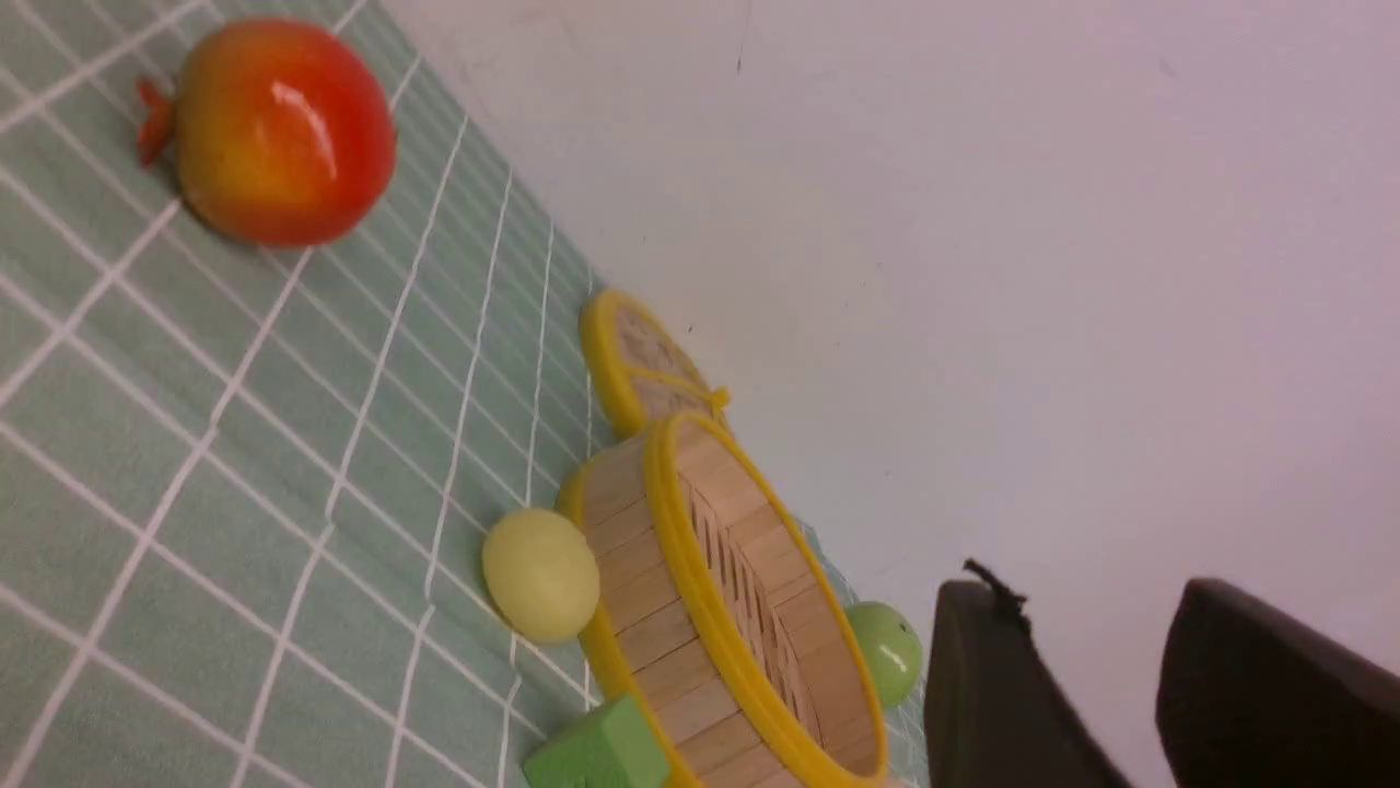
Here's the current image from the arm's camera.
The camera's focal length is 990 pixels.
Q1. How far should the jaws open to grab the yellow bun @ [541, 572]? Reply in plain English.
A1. Width-wise, the yellow bun @ [541, 572] comes in at 45 mm.

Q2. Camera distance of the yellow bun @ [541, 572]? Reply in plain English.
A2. In camera coordinates, the yellow bun @ [541, 572] has a depth of 384 mm.

